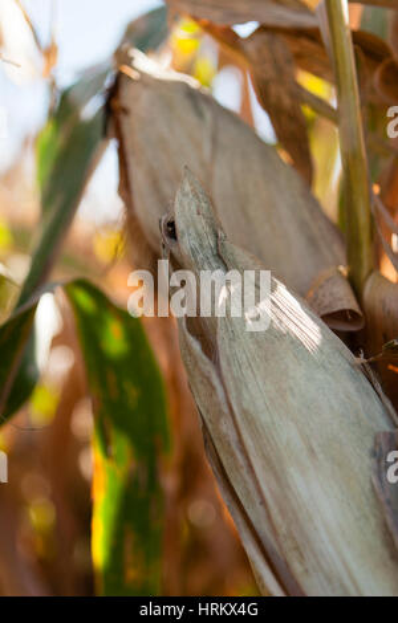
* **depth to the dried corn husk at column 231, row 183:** 64.8 centimeters
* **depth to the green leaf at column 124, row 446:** 71.2 centimeters
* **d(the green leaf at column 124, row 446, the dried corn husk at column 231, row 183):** 18.1 centimeters
